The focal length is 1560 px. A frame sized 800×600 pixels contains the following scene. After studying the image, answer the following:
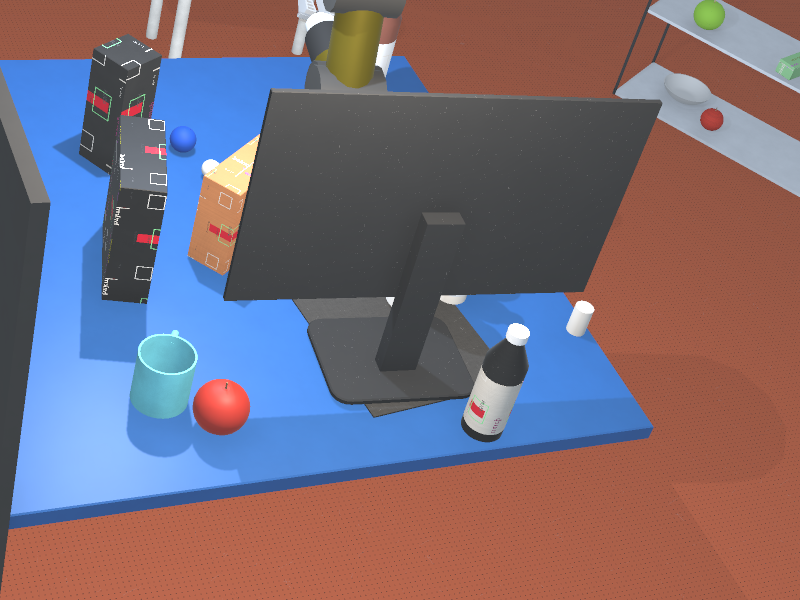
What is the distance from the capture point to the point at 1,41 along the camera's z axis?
377.8 centimetres

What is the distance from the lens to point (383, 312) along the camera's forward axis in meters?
2.33

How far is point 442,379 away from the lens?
2.24 m

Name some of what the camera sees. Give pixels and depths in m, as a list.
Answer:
- box [134, 209]: 2.107 m
- mug [163, 375]: 2.008 m

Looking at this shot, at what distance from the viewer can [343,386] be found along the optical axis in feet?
7.13

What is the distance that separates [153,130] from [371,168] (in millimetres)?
381

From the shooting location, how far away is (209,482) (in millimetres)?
1995

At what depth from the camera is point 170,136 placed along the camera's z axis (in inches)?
98.39

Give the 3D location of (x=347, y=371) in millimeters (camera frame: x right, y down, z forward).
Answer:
(-74, 101, 2199)

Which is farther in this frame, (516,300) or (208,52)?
(208,52)

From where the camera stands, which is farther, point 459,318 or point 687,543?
point 687,543

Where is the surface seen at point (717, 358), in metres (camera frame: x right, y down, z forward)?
(0.718, 0.132, 3.521)

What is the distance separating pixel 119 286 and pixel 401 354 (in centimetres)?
40.9

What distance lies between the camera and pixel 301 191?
6.487 ft

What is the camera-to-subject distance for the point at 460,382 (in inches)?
88.19

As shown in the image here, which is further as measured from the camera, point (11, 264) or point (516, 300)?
point (516, 300)

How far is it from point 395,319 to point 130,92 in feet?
1.82

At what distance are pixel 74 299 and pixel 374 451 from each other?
1.569ft
